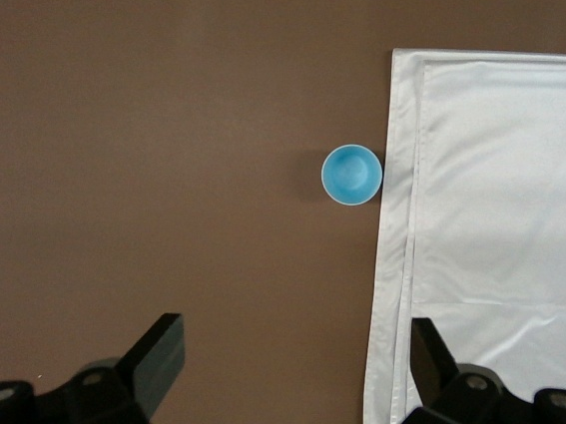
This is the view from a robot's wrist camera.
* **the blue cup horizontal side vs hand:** Right
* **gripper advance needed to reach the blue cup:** 41.2 centimeters
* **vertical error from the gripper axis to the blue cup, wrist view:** 5.4 centimeters up
